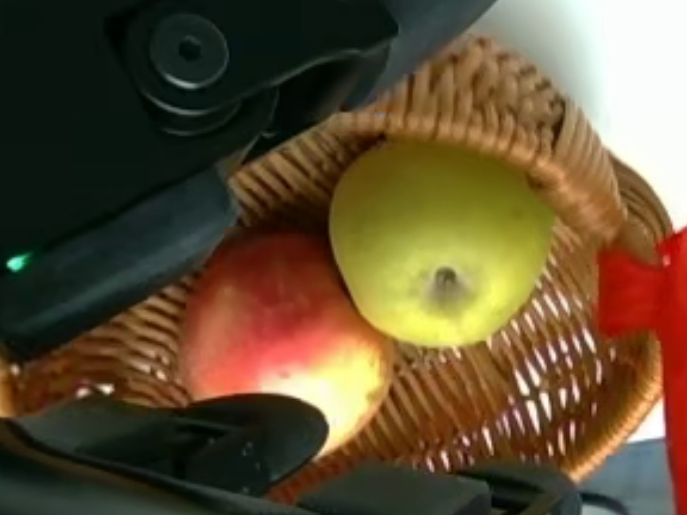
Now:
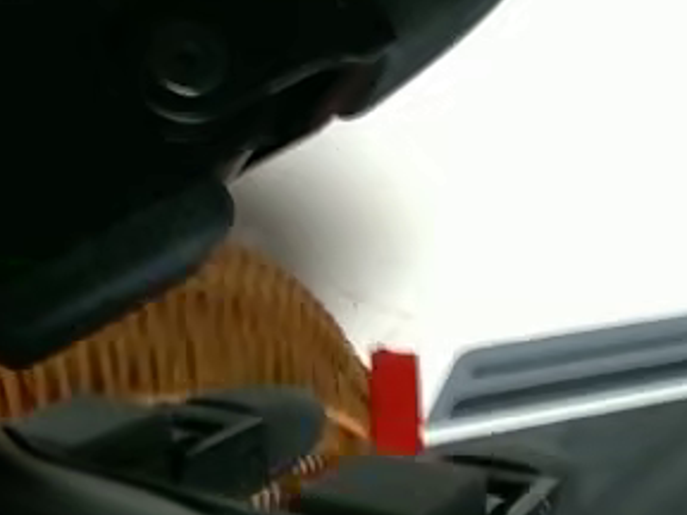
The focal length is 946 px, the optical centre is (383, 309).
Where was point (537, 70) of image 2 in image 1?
out of view
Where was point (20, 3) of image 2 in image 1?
on the gripper
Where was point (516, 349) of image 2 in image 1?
out of view
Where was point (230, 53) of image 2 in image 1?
on the gripper
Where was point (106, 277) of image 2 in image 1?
on the gripper
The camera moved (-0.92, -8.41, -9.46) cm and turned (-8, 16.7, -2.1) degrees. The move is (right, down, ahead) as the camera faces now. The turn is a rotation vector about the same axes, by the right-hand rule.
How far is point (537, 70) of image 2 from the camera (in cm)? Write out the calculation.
In image 1: out of view, so can't triangulate
Depth by eye ≈ 30.7 cm
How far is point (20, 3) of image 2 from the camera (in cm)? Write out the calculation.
In image 1: it moves with the camera, so can't triangulate
Depth by eye ≈ 7.5 cm
